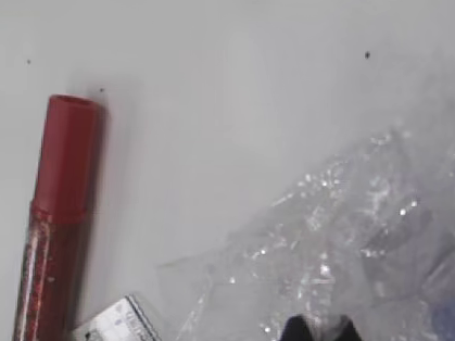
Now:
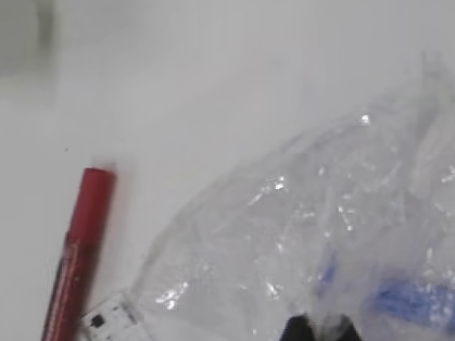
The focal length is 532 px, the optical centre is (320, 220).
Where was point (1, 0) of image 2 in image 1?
out of view
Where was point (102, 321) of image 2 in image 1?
[101, 340]
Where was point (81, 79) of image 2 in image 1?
out of view
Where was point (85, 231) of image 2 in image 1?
[59, 203]
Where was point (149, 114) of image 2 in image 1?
out of view
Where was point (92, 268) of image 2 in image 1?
[82, 259]
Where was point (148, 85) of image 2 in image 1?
out of view
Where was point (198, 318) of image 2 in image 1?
out of view
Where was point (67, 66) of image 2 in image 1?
out of view
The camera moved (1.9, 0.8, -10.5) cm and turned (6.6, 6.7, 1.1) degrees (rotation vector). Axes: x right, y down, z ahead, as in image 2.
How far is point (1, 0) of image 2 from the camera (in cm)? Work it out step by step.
Match in image 1: out of view, so can't triangulate
Depth by eye: about 22.8 cm
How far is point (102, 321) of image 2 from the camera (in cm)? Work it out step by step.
Match in image 1: (101, 340)
Lens distortion: small
Corrected for the turn = (101, 340) rotated by (-6.6, -6.7, -1.1) degrees = (18, 421)
Parallax in y = 421 - 321 = 100 px
Pixels from centre = 421 - 220 = 201 px
Depth = (focal length * move down - pixels from centre * move ahead) / parallax = (532 * 0.8 - 201 * (-10.5)) / 100 = (425.6 - (-2110.5)) / 100 = 2536.1 / 100 = 25.4 cm
